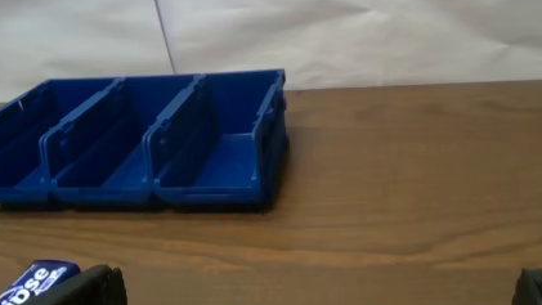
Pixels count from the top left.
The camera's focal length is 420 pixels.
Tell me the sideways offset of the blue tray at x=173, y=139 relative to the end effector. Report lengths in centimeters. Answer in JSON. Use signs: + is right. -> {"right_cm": -14.7}
